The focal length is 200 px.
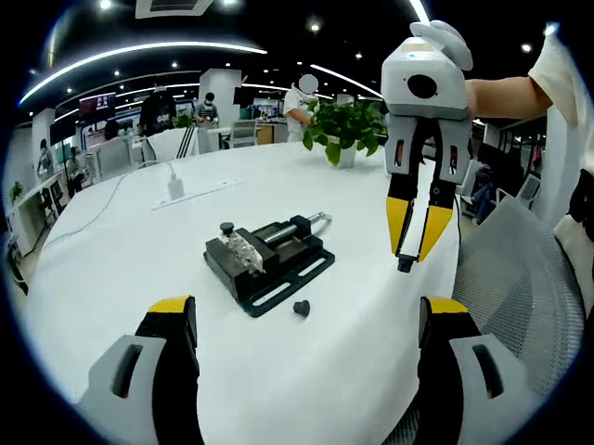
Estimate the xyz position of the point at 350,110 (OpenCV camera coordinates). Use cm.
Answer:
(17.9, -40.4, 66.2)

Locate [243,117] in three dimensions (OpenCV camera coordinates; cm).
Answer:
(-123.5, -203.9, 355.5)

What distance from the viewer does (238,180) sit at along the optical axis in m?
0.582

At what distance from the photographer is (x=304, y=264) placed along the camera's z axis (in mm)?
260

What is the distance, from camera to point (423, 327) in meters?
0.079

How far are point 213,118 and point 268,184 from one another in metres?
3.861

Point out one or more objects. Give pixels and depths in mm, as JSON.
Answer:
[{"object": "vise", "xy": [269, 260], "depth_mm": 215}, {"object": "potted plant", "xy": [342, 130], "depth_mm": 688}]

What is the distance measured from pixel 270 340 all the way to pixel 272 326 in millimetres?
17

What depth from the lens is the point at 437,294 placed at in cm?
21.3

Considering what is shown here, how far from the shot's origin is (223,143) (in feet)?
10.782

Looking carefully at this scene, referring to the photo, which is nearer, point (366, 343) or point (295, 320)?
point (366, 343)

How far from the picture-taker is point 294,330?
0.176m

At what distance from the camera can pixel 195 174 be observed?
0.628m

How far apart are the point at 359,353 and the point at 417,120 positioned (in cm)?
22.6

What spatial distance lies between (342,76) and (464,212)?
4760mm

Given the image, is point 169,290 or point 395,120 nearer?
point 395,120

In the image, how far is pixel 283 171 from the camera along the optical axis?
2.220ft

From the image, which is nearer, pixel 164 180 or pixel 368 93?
pixel 164 180
